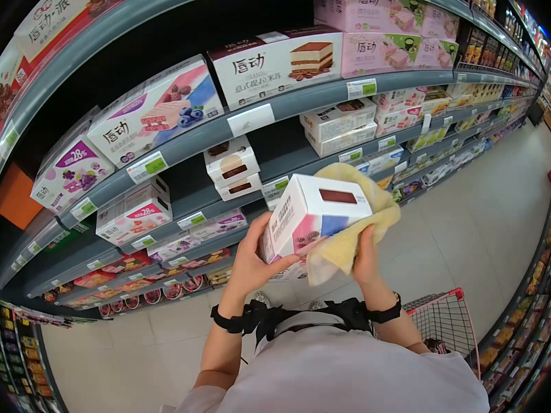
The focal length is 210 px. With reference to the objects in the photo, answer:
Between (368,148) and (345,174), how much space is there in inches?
13.92

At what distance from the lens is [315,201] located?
0.775ft

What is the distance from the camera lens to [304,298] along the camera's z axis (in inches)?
46.73

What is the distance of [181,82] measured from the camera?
0.826 ft

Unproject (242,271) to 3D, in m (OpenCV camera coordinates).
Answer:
(-0.049, 0.098, 0.307)

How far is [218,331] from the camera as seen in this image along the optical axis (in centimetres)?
31.0

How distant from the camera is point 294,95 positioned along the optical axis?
0.35 m

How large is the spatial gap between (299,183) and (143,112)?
258 millimetres

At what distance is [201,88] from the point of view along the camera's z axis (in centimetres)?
27.6

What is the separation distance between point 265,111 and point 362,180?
0.20 meters

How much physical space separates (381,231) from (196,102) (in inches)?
13.17

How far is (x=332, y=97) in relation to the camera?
14.74 inches

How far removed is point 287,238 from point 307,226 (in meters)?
0.04

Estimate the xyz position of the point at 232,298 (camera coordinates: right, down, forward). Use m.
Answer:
(-0.068, 0.145, 0.309)

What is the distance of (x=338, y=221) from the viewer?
0.803 ft

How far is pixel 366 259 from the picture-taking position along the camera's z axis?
0.27 metres

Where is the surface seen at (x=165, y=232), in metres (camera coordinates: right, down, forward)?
(-0.316, 0.074, 0.549)

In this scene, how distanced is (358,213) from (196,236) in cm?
59.1

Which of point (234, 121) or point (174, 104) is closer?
point (174, 104)
